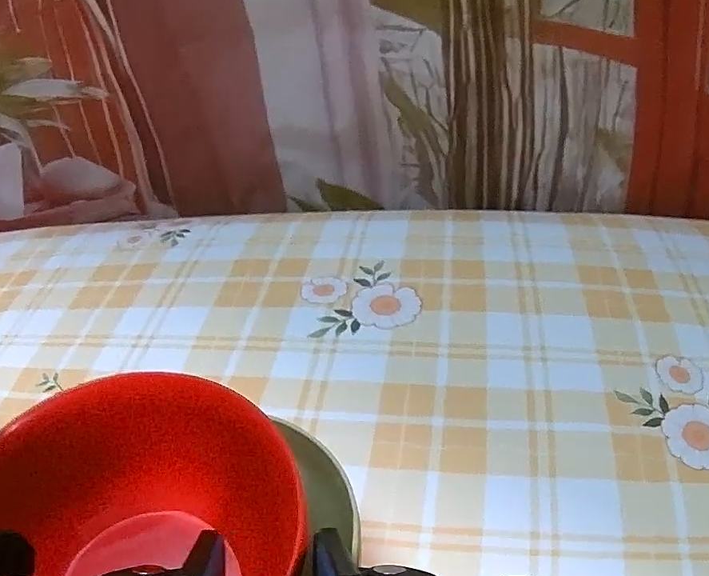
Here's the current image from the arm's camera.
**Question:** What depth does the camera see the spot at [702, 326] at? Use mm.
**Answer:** 294

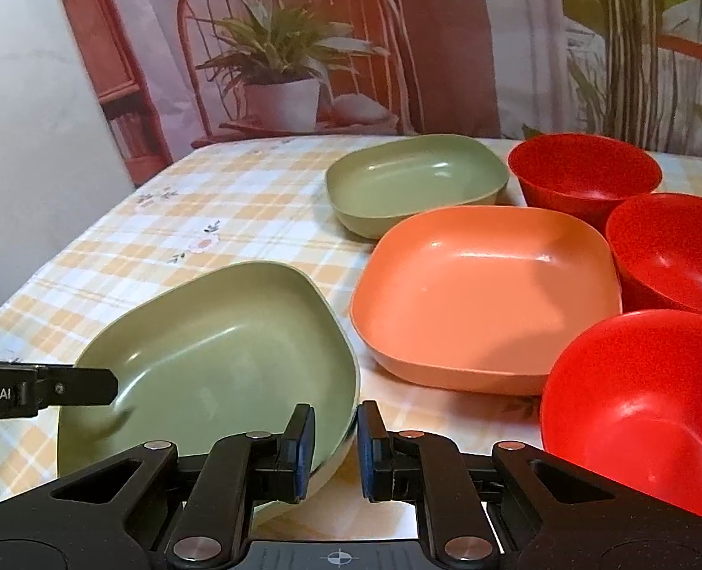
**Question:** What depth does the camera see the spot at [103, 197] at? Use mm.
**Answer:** 1083

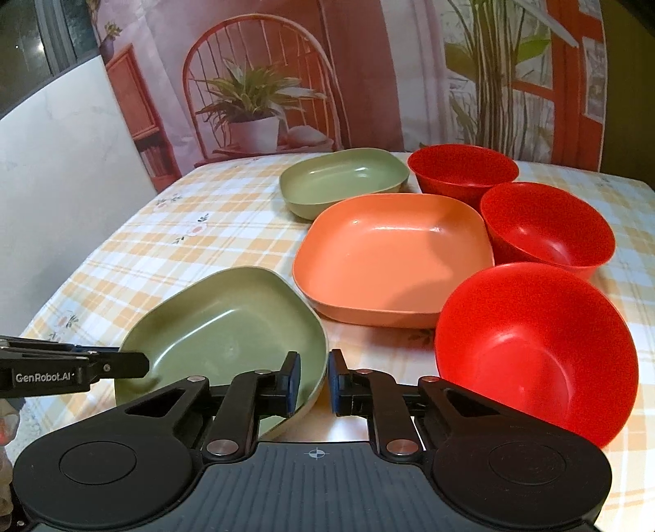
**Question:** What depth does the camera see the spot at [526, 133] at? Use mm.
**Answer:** 377

